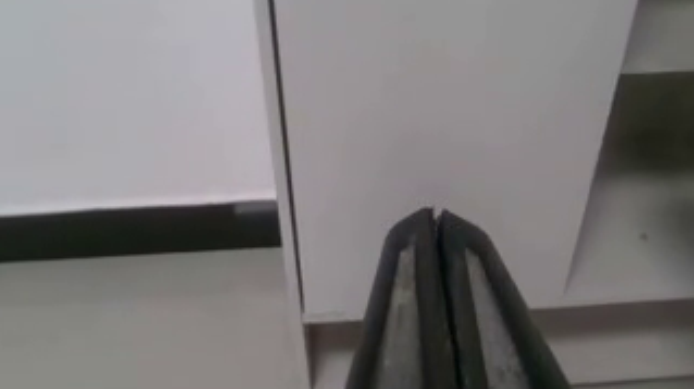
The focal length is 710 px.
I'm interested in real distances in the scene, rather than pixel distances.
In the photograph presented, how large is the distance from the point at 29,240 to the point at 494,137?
58.0 centimetres

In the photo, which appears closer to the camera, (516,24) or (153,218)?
(516,24)

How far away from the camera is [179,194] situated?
0.827 m

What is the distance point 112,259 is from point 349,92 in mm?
487

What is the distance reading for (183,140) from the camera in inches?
31.09

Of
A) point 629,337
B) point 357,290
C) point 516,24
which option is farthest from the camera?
point 629,337

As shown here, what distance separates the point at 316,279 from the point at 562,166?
0.214 metres

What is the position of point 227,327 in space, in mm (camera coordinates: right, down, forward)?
(-133, 147, 775)

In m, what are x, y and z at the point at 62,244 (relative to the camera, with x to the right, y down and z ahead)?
(-0.335, 0.060, 0.839)

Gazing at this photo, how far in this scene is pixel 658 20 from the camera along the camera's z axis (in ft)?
2.031

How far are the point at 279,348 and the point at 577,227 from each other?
34.7 cm

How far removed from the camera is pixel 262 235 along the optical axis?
2.809 feet

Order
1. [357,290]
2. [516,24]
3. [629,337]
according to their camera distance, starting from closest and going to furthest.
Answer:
[516,24]
[357,290]
[629,337]

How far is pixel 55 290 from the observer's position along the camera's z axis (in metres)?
0.819

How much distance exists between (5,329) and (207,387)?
244mm

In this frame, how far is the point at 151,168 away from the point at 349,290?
1.072ft

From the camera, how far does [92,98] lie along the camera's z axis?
29.72 inches

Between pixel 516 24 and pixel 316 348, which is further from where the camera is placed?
pixel 316 348

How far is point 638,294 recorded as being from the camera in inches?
25.43

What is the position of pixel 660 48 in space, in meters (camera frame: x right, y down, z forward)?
(0.251, -0.117, 0.571)

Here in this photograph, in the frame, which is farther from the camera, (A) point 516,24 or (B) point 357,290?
(B) point 357,290

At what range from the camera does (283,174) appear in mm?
513

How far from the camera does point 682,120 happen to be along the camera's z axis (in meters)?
0.814
